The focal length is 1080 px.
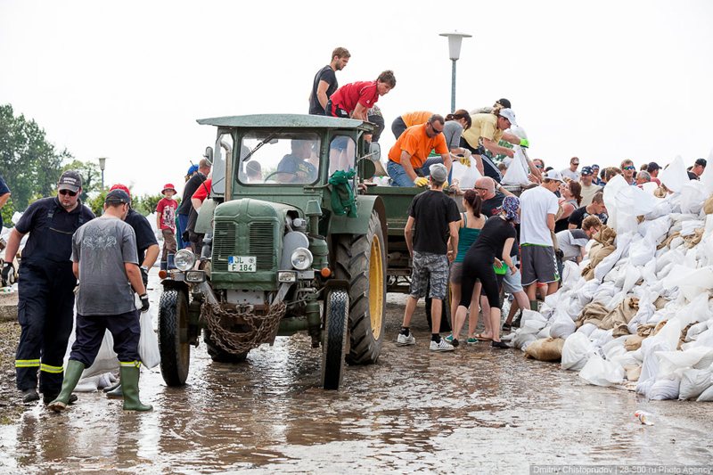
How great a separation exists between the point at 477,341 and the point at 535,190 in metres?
2.09

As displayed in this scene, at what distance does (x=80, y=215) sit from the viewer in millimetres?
8875

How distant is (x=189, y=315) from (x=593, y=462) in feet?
13.3

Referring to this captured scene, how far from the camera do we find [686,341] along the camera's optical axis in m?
9.41

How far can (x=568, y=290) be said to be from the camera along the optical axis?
41.2 feet

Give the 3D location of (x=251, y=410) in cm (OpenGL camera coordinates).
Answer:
(-81, -133, -828)

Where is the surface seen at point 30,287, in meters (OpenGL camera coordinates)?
(-2.61, -0.40, -8.62)

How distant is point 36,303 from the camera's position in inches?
339

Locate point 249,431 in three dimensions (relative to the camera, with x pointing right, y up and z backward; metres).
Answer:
(-0.74, -1.34, -7.43)

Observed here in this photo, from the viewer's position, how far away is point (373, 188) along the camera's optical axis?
41.9 ft

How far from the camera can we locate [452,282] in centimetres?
1246

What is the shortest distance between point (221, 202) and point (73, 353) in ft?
8.42

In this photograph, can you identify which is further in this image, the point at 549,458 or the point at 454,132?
the point at 454,132

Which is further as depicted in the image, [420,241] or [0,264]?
[0,264]

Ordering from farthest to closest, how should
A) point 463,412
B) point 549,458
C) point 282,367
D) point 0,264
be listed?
1. point 0,264
2. point 282,367
3. point 463,412
4. point 549,458

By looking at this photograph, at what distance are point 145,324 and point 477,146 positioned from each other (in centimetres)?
813

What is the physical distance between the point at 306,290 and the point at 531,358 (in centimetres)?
331

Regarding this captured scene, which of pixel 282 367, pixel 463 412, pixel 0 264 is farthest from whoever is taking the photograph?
pixel 0 264

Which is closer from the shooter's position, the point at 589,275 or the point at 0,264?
the point at 589,275

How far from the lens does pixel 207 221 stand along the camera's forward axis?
382 inches

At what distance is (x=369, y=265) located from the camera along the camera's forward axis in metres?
10.2

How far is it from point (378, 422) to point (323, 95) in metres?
6.81

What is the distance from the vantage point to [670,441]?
23.2 feet
